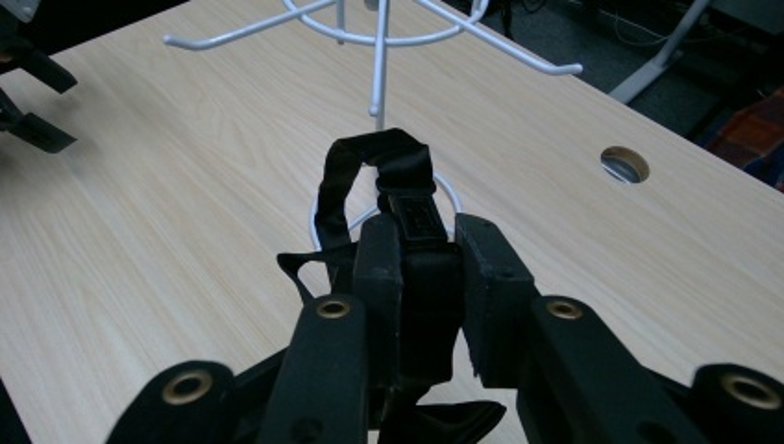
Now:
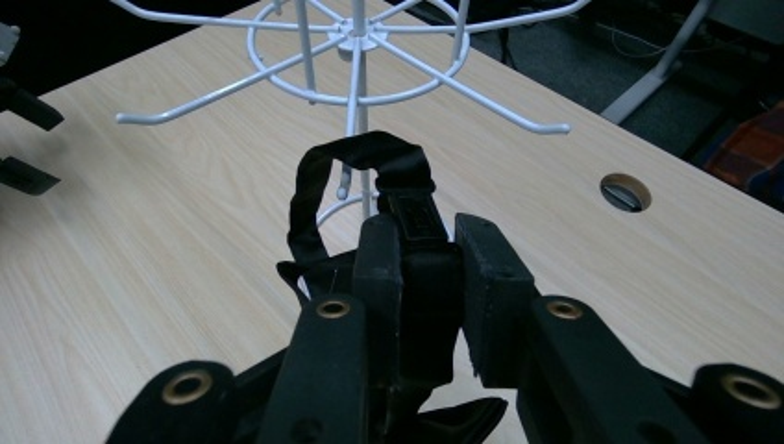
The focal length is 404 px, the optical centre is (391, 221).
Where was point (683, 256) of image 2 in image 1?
[677, 225]
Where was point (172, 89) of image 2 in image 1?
[183, 53]
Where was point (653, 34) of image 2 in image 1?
[655, 22]
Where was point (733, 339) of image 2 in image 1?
[721, 302]
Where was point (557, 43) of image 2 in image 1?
[560, 29]
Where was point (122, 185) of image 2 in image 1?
[135, 144]
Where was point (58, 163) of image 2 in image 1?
[70, 121]
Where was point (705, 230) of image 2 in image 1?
[700, 202]
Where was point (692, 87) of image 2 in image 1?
[691, 77]
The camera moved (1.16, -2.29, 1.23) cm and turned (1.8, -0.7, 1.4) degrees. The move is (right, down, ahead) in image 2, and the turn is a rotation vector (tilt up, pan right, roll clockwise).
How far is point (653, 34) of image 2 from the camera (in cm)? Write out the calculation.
Same point in image 1: (655, 22)
Lens distortion: small
With the camera's turn undone = (655, 22) rotated by (-1.8, 0.7, -1.4) degrees = (653, 30)
Parallax in y = 30 - 34 = -4 px, too small to triangulate
Estimated depth ≈ 166.8 cm
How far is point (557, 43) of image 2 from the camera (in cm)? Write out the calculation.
Same point in image 1: (560, 29)
Lens distortion: small
With the camera's turn undone = (560, 29) rotated by (-1.8, 0.7, -1.4) degrees = (559, 39)
Parallax in y = 39 - 43 = -4 px, too small to triangulate
Estimated depth ≈ 162.8 cm
